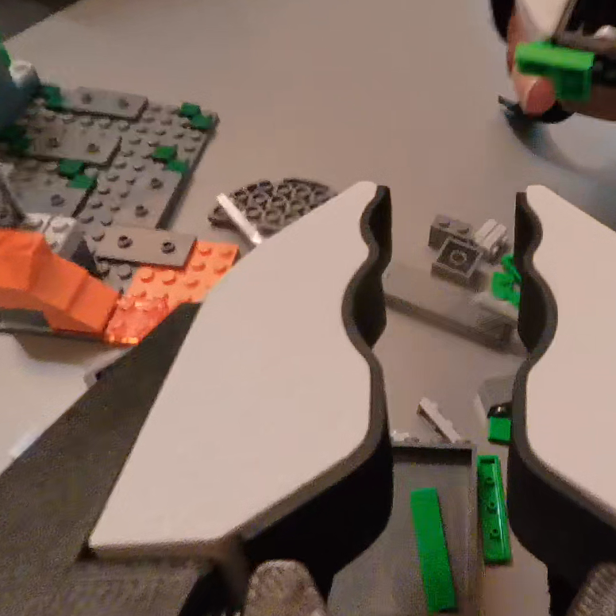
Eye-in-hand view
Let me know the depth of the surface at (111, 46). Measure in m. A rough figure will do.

0.35 m.

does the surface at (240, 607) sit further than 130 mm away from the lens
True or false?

False.

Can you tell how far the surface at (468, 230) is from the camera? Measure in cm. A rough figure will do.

25 cm.

